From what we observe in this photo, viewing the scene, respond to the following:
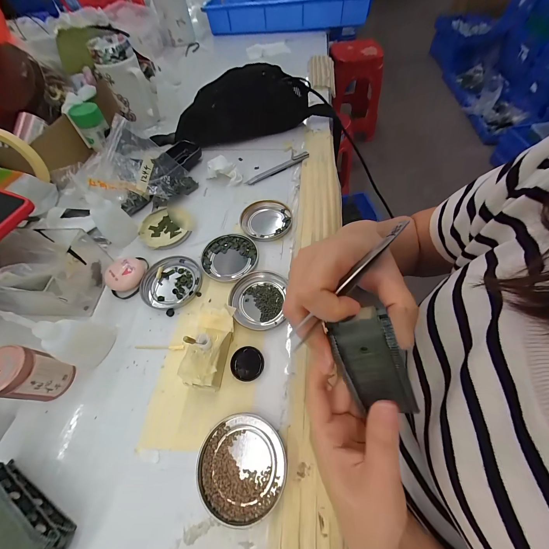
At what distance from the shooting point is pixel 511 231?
0.665ft

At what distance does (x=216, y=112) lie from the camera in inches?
18.95

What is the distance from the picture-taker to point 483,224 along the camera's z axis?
22.5cm

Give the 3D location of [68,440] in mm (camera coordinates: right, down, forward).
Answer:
(-208, 167, 244)

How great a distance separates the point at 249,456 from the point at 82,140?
610 millimetres

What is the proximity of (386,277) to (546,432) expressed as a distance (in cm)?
12.5

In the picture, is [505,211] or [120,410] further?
[120,410]

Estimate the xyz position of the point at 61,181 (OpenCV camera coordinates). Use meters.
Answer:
(-0.386, -0.168, 0.439)

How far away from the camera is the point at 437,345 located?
22.0 centimetres

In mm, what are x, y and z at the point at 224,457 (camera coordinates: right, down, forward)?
(-47, 172, 228)

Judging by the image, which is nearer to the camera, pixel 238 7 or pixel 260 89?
pixel 260 89

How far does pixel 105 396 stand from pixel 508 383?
36.4 centimetres

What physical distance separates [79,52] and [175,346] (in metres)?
0.564

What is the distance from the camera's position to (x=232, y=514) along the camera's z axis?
0.205 meters

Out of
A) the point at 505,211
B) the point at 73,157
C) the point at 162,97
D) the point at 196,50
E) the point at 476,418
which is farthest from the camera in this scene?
the point at 196,50

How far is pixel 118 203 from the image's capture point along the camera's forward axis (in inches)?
15.50

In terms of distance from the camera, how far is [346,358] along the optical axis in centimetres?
17.6

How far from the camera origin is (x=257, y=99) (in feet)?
1.518

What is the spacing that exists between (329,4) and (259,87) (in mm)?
591

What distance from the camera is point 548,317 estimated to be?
5.92 inches

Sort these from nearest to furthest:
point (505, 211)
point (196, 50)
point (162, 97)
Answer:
point (505, 211) < point (162, 97) < point (196, 50)

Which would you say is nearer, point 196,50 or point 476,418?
point 476,418

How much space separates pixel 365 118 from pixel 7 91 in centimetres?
201.7
